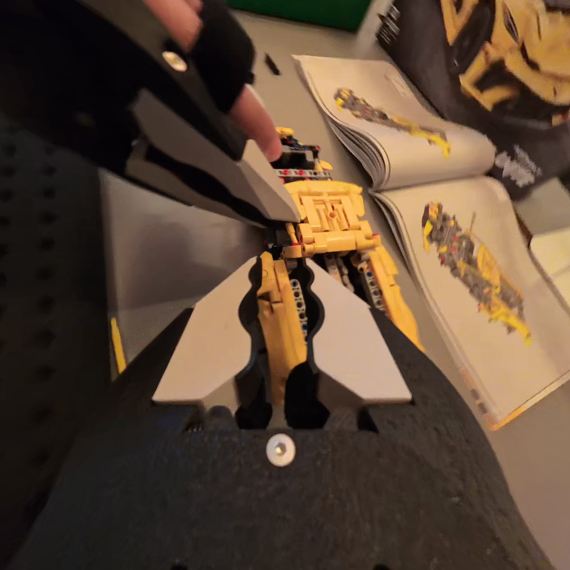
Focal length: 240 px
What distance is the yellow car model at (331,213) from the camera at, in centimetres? 17.8 cm
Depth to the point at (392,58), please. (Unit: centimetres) 42.9 cm
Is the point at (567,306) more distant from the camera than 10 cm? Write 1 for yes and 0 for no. 1
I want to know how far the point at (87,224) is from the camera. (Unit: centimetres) 18.2 cm
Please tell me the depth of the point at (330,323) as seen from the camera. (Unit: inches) 3.4 in
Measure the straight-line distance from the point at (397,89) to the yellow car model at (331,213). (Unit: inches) 14.7 in
